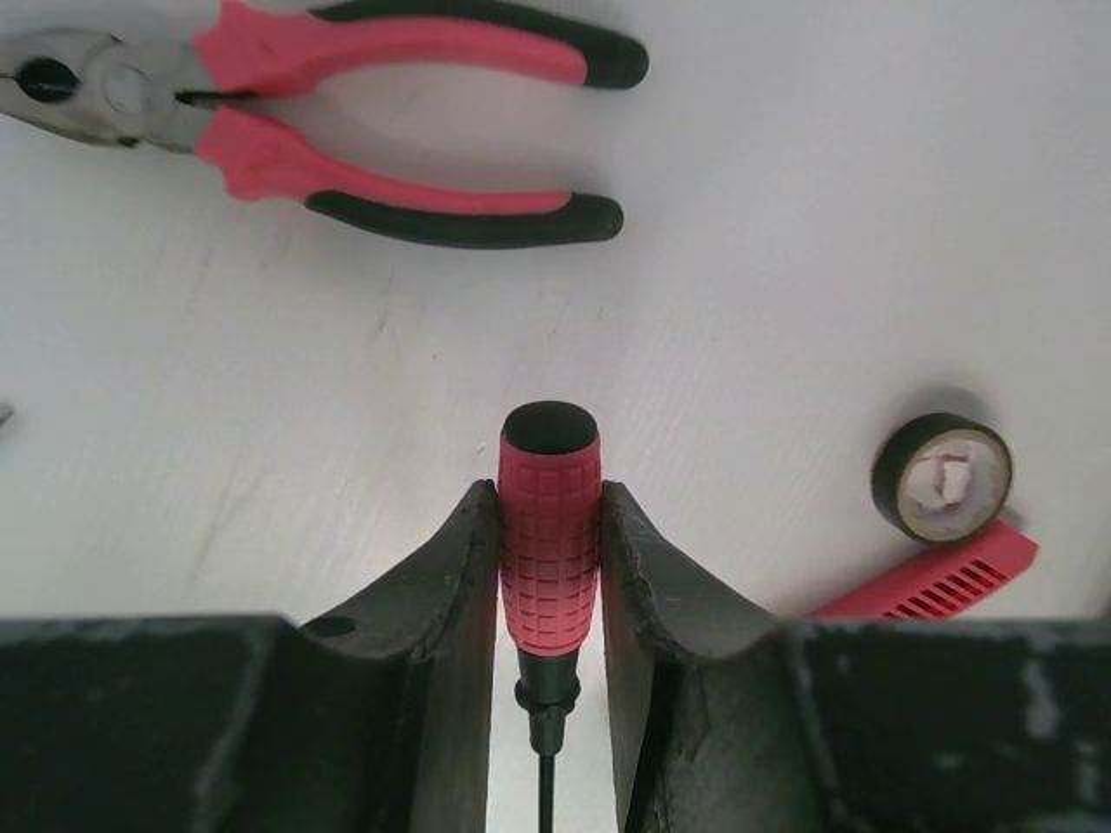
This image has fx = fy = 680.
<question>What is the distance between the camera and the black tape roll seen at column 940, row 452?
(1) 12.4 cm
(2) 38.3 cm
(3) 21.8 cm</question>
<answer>3</answer>
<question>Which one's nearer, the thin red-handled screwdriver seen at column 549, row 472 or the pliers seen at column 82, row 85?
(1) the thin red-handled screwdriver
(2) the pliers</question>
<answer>1</answer>
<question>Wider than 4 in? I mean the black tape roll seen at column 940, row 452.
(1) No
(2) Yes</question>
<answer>1</answer>
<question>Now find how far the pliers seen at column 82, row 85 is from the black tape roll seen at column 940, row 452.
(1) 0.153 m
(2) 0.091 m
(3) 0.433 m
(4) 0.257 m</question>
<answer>4</answer>
